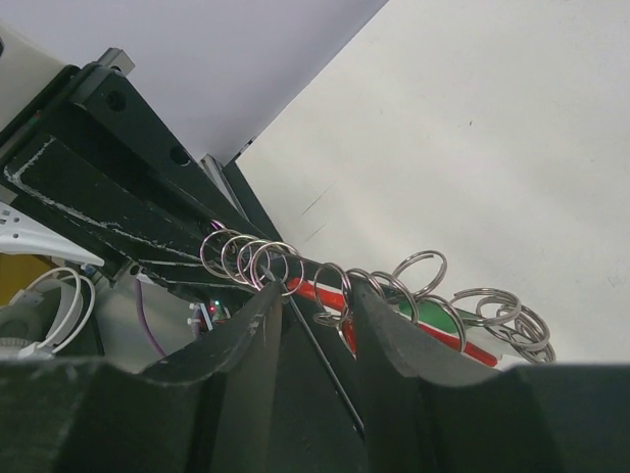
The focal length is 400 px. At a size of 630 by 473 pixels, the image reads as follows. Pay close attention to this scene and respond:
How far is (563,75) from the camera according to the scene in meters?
0.42

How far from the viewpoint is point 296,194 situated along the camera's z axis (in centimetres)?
57.8

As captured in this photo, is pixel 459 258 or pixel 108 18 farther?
pixel 108 18

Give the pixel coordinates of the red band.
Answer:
(472,348)

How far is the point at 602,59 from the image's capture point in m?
0.40

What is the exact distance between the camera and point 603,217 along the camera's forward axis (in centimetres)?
34.5

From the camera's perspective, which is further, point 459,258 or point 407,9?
point 407,9

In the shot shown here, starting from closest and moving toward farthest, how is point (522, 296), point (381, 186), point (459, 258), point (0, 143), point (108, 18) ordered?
point (0, 143), point (522, 296), point (459, 258), point (381, 186), point (108, 18)

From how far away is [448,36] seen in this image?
0.53 m

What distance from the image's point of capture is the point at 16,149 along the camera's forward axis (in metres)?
0.14

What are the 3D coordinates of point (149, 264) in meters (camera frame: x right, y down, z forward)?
(-0.079, 0.013, 0.190)

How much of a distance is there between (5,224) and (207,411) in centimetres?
48.4

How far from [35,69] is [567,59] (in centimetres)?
48.2

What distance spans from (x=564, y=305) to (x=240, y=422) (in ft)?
1.12

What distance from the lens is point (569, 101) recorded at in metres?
0.41

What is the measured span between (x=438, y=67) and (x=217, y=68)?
36.0 cm

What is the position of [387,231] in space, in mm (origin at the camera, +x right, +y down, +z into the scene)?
(85, -6, 467)

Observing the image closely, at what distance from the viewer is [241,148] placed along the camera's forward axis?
2.557 ft

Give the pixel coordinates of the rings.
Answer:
(259, 261)
